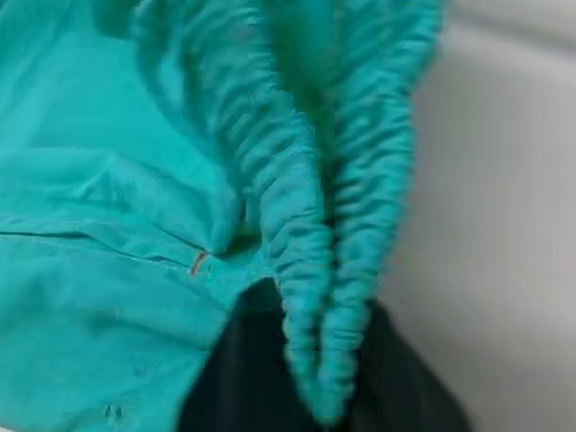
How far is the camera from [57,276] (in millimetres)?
131

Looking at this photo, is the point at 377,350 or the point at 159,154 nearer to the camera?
the point at 377,350

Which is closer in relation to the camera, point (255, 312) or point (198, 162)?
point (255, 312)

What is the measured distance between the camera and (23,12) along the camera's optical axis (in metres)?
0.194

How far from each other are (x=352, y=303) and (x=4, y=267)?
112 millimetres

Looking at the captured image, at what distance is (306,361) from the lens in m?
0.065

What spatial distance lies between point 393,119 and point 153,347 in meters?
0.072

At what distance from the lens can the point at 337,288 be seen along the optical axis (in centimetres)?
6.9

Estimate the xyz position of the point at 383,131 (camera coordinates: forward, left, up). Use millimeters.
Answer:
(75, -13, 12)

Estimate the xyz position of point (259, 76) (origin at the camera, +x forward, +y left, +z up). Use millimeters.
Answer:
(83, 4, 21)

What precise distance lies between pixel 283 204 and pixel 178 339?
0.053 meters

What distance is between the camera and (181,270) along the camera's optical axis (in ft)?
0.381

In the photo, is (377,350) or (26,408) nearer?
(377,350)

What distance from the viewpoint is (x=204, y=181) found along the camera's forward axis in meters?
0.119

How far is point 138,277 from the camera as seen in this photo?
4.73 inches

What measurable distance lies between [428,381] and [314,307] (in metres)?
0.016

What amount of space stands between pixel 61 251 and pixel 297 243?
88 millimetres

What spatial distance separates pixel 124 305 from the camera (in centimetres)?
11.8

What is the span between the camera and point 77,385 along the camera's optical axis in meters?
0.117

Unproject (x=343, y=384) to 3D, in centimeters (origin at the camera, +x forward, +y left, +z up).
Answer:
(6.4, -0.7, -2.0)
